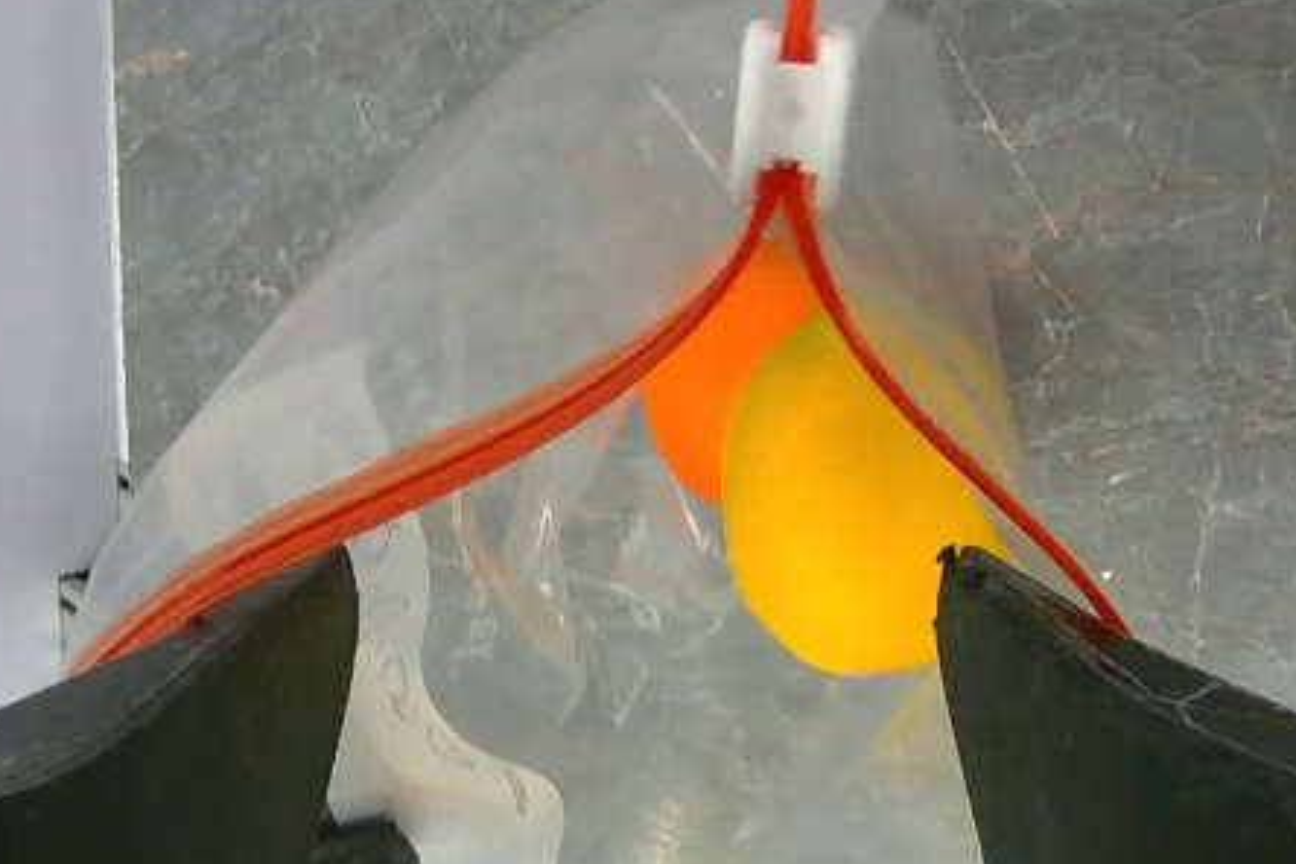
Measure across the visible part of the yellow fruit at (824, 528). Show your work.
Physical size ≈ 4.6 cm
Opposite edges: (745, 595), (926, 442)
Apparent size = √((926 - 745)² + (595 - 442)²) = 237 px
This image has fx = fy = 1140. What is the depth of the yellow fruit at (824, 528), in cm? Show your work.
Depth = focal length × physical size / apparent size = 1140 × 4.6 / 237 = 22.1 cm
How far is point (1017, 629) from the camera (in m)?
0.116
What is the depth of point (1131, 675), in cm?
9.8
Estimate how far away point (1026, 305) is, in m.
0.309
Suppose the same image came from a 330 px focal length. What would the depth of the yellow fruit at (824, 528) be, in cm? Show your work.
Depth = focal length × physical size / apparent size = 330 × 4.6 / 237 = 6.4 cm
